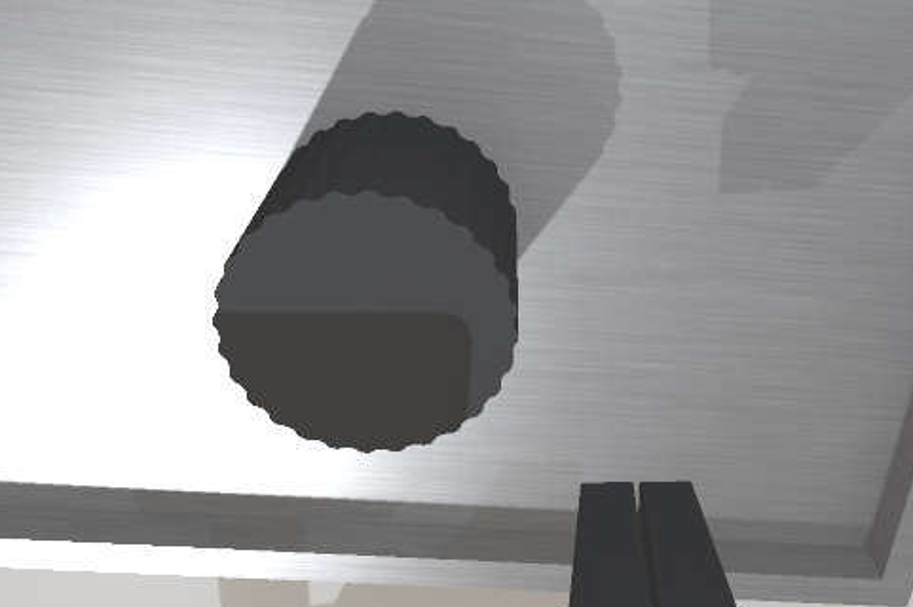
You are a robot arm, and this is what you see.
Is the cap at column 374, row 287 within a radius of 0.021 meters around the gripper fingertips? no
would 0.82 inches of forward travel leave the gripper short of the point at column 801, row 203 yes
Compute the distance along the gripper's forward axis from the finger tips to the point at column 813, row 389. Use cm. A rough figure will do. 5 centimeters
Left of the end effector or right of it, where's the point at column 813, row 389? right
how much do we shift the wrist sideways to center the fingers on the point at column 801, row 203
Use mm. right by 30 millimeters
